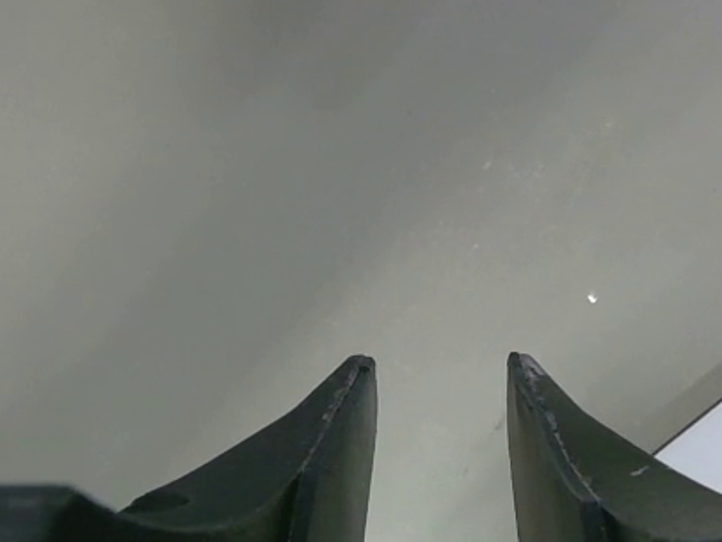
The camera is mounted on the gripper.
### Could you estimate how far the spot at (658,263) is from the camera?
The camera is 24.2 centimeters from the spot at (658,263).

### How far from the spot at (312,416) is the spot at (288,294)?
About 13.5 centimeters.

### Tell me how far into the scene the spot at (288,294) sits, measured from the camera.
24.0 centimeters.

